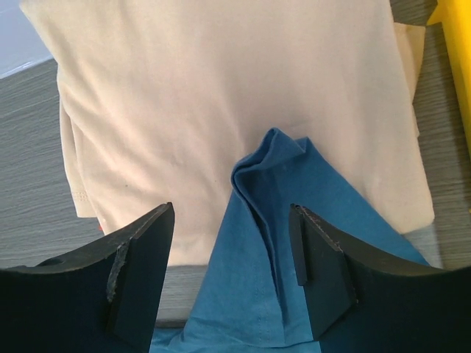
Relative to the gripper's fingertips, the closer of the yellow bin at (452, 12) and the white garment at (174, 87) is the white garment.
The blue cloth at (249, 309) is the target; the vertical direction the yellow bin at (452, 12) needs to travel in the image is down.
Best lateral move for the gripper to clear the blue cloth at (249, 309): left.
